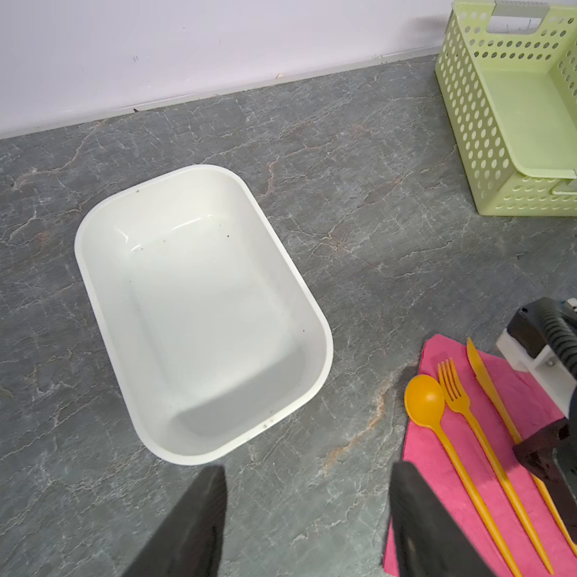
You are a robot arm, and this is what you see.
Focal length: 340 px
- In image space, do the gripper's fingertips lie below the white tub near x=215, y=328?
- yes
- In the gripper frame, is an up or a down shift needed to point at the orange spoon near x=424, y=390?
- down
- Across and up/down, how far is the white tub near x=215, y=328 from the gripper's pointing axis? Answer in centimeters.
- 8.5 centimeters to the left; 9.3 centimeters down
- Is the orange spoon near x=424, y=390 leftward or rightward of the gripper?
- right
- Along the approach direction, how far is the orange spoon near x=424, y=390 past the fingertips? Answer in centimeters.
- 17.9 centimeters
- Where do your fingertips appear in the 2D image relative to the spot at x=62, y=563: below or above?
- above
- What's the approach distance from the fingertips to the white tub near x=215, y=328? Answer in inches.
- 8.9 inches
